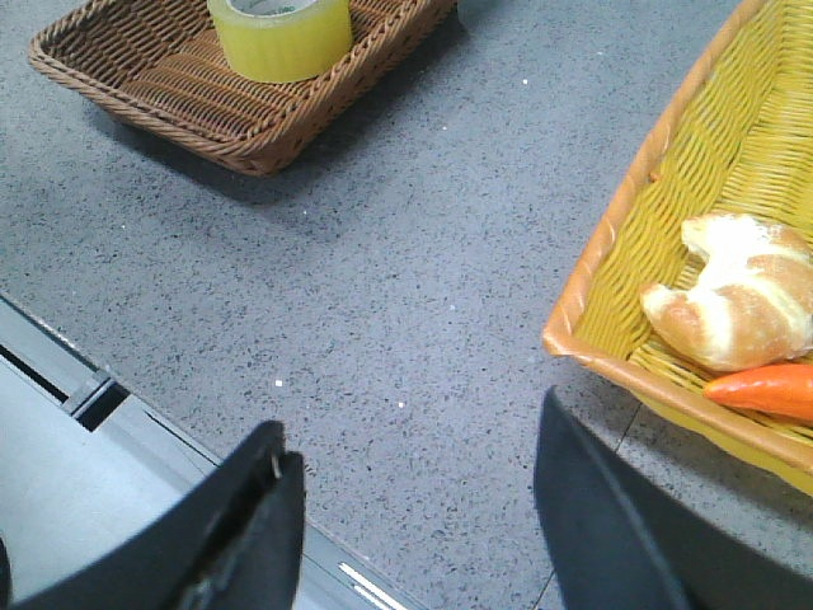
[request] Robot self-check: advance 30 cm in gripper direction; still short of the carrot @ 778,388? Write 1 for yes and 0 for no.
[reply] 0
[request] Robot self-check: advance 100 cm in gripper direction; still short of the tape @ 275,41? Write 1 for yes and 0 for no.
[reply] 0
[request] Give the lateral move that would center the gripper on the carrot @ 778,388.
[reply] Looks like 6.8 in to the right.
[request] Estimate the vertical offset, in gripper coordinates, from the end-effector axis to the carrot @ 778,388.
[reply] You'd move 3.0 in down.
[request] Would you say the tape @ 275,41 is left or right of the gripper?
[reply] Left, I think.
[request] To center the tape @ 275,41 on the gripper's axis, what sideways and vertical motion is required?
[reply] You'd move 4.1 in to the left and 3.2 in up.
